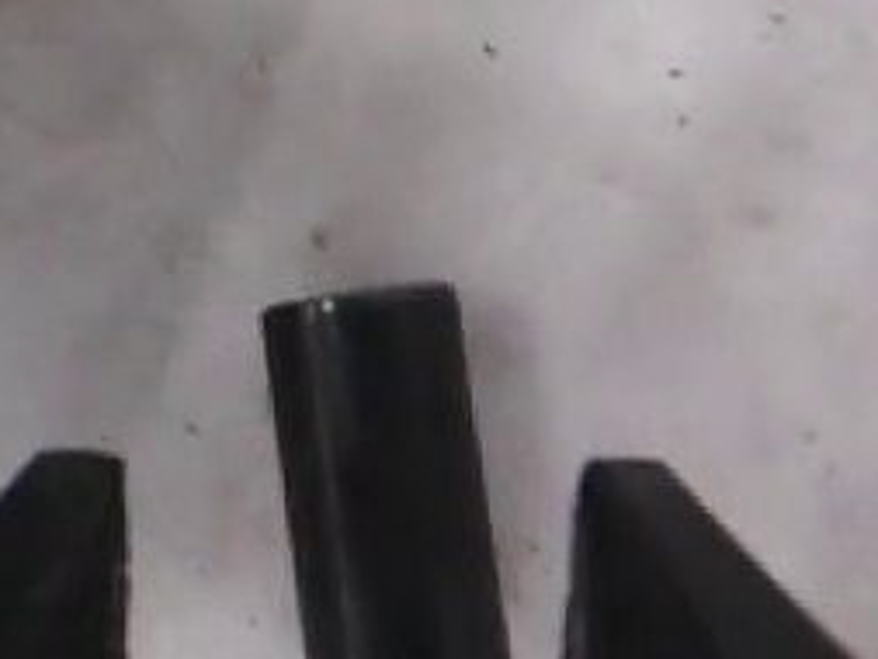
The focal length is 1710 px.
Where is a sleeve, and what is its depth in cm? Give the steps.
Position in the image: (383, 490)
Edge pixels: (287, 512), (483, 484)
Apparent span = √((483 - 287)² + (512 - 484)²) = 198 px
Physical span ≈ 1.7 cm
Distance = focal length · physical span / apparent span = 1710 · 1.7 / 198 = 14.7 cm
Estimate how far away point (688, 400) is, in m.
0.16
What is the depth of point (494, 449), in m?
0.16
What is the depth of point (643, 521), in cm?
10.4
